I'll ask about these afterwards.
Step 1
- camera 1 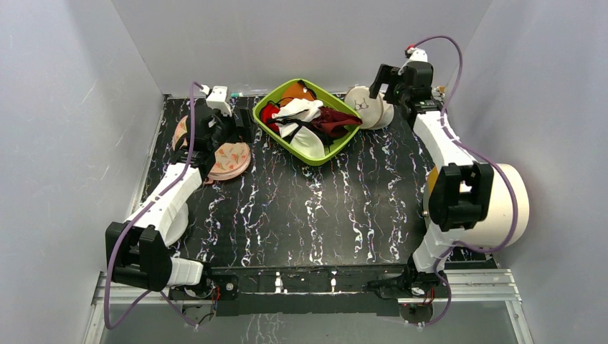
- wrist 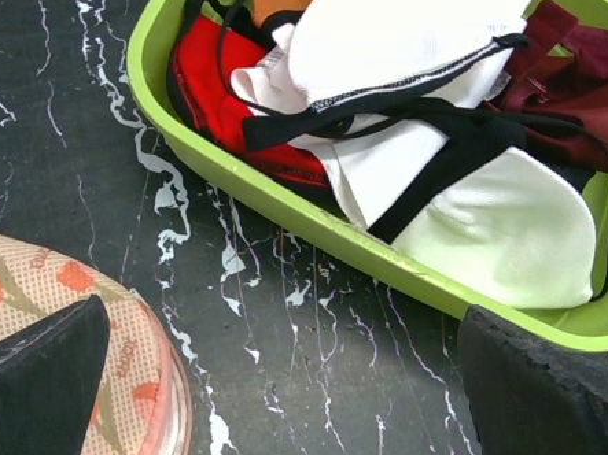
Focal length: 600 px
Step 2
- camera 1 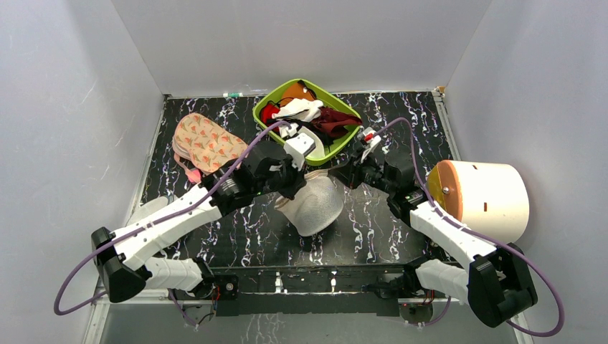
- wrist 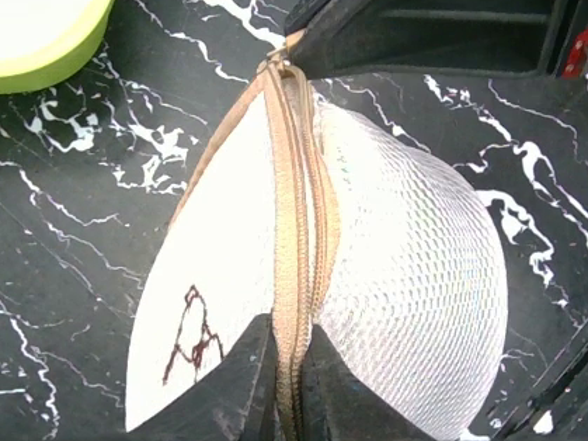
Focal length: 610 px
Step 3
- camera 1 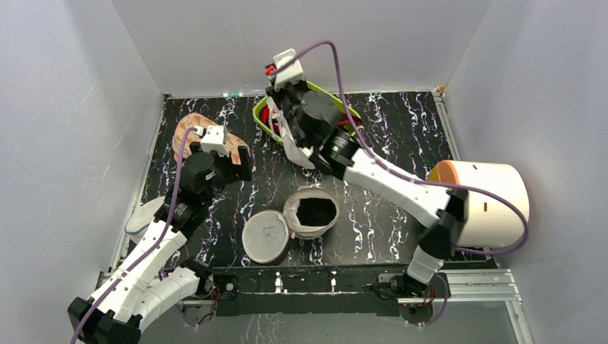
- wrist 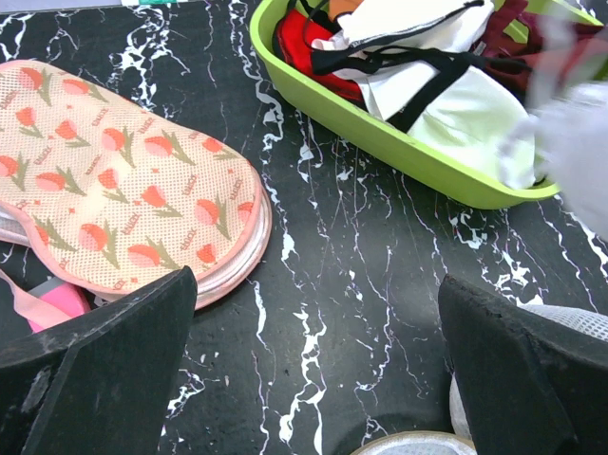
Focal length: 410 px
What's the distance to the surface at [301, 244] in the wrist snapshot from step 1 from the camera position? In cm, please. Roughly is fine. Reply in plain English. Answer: The camera is separated from the surface at [301, 244] in the wrist snapshot from step 1 by 40 centimeters.
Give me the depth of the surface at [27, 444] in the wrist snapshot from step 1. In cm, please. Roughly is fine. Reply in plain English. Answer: The surface at [27, 444] in the wrist snapshot from step 1 is at a depth of 10 centimeters.
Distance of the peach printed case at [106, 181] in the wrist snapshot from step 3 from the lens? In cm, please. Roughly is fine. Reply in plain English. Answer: The distance between the lens and the peach printed case at [106, 181] in the wrist snapshot from step 3 is 39 centimeters.
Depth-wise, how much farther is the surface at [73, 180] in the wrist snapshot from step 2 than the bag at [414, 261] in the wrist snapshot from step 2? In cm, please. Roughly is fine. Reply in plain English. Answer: With the bag at [414, 261] in the wrist snapshot from step 2 set to zero depth, the surface at [73, 180] in the wrist snapshot from step 2 sits at 19 centimeters.
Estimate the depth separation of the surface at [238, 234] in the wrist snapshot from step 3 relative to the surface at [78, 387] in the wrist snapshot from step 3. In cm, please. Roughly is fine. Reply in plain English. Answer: The depth gap between the surface at [78, 387] in the wrist snapshot from step 3 and the farther surface at [238, 234] in the wrist snapshot from step 3 is 29 centimeters.
